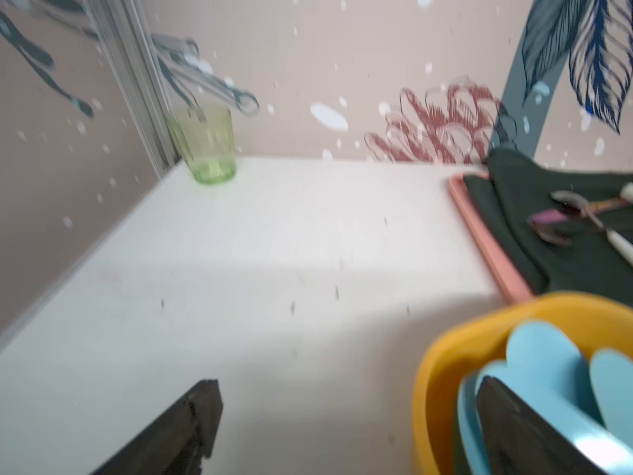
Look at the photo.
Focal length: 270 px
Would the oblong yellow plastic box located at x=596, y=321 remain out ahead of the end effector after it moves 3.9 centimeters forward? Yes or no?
Yes
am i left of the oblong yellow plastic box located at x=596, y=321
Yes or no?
Yes
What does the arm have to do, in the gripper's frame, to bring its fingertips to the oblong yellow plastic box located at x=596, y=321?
15.9 centimeters right; 3.6 centimeters down; 6.9 centimeters forward
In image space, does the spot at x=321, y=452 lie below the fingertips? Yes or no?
Yes
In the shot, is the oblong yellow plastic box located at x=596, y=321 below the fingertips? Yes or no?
No
